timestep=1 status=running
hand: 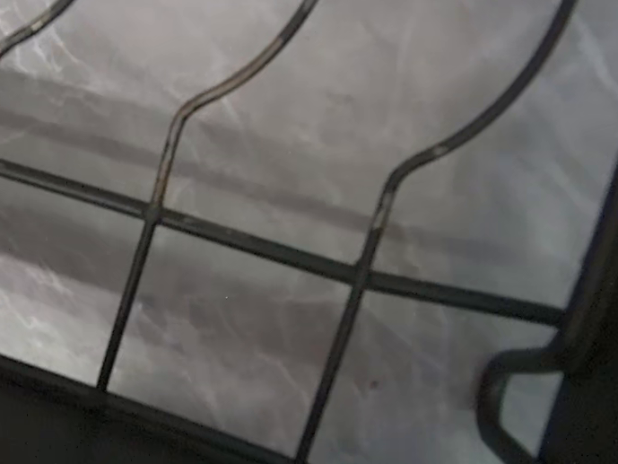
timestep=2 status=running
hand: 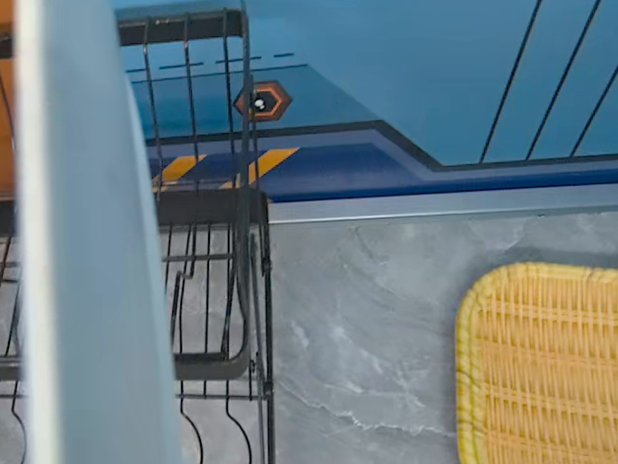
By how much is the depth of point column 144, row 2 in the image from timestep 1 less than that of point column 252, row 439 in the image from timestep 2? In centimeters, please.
34.7 centimetres

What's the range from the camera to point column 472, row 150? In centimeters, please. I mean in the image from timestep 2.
58.3 centimetres

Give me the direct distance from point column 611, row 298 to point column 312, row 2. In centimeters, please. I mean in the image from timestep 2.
30.9 centimetres

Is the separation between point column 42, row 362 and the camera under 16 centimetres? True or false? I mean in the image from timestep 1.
true

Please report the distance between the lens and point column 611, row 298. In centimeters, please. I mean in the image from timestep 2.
52.6 centimetres

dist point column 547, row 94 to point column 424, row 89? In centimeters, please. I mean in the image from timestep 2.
9.5 centimetres

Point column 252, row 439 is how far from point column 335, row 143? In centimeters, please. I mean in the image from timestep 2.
24.6 centimetres

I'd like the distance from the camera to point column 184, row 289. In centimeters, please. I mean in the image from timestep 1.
12.7 centimetres

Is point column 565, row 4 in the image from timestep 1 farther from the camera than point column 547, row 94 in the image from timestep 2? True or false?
false

